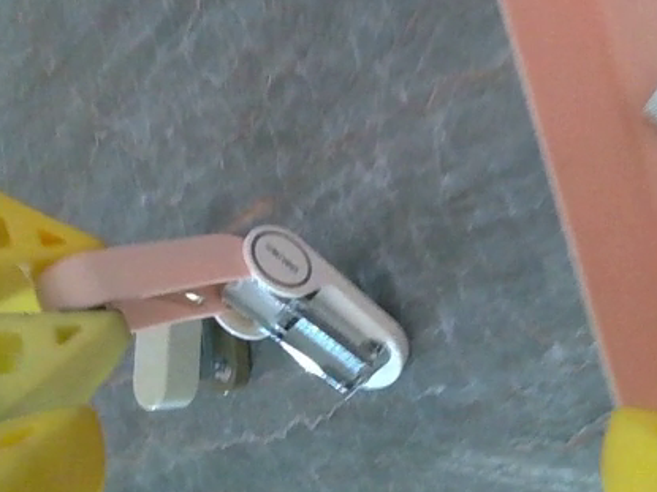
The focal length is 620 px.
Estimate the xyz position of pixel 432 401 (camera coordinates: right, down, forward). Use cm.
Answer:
(3.4, 5.0, 20.2)

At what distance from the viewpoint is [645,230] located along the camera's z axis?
0.465 feet

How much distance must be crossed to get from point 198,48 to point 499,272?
16.5 cm

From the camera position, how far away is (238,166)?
0.255m

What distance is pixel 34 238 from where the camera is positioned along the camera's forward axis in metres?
0.154

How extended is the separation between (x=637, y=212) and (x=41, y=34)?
34.8 cm

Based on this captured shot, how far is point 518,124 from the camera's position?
17.2cm

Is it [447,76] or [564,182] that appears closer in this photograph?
[564,182]

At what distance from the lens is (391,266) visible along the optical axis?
208 millimetres

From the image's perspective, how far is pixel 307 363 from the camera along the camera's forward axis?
0.191 metres

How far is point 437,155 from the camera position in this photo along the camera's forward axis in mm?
191

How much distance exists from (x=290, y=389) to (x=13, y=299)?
0.117m

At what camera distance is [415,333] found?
0.204 m

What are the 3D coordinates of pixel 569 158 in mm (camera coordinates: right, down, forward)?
(50, -18, 126)

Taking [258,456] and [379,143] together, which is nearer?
[379,143]

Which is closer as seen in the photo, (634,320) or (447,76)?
(634,320)

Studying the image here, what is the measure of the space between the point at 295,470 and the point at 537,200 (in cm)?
14.7

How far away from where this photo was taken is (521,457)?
0.601 ft

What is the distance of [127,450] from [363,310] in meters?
0.203

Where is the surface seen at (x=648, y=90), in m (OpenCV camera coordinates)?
(0.079, -0.038, 0.146)

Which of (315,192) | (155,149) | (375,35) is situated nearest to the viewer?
(375,35)

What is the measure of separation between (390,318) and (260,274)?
4.7cm

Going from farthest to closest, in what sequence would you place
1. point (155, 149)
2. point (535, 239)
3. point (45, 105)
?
1. point (45, 105)
2. point (155, 149)
3. point (535, 239)
